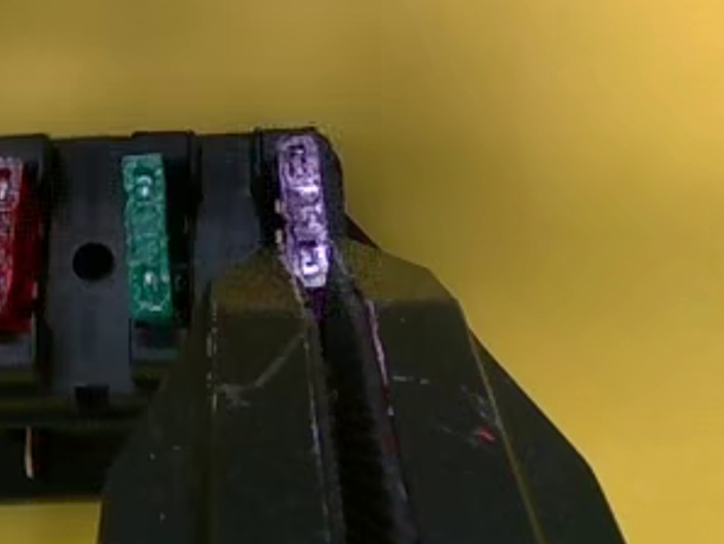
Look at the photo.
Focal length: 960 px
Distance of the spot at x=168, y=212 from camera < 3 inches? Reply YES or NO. NO
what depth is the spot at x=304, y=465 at approx. 2.6 inches
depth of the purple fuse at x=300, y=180 approx. 4.3 inches
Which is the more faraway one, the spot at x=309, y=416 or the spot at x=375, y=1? the spot at x=375, y=1
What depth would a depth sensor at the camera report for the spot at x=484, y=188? approx. 5.6 inches
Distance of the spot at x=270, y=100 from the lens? approx. 5.6 inches
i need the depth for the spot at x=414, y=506 approx. 2.5 inches
